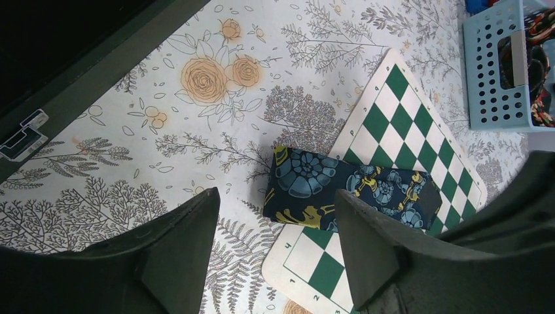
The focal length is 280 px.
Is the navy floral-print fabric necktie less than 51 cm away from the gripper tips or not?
Yes.
